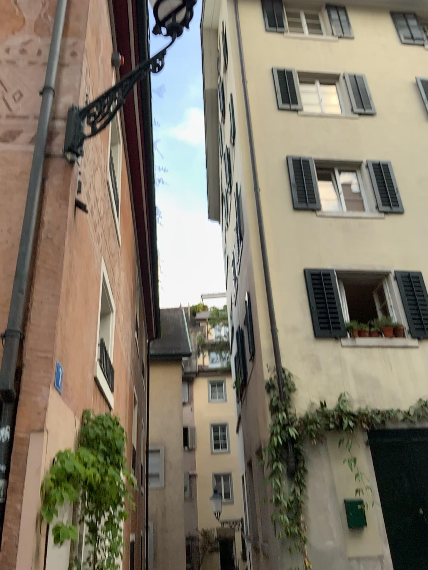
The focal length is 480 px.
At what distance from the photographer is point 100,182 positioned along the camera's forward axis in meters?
4.14

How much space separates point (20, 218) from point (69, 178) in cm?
46

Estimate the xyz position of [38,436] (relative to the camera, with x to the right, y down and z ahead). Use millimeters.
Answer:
(-919, 795, 2486)

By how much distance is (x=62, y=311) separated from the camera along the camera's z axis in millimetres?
2992

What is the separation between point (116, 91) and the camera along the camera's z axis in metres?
3.27

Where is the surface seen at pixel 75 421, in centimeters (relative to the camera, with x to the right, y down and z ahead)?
(-103, 102, 354)

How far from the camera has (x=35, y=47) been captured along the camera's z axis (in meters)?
3.80

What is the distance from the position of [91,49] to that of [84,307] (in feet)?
6.94

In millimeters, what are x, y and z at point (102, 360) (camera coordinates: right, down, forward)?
(-955, 657, 4070)

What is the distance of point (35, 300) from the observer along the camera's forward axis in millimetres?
2760

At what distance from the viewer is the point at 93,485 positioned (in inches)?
128

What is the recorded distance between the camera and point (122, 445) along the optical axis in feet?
13.1

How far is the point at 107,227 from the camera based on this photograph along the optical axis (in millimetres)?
4320

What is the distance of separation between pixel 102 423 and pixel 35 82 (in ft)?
8.84

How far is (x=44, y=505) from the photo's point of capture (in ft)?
9.00
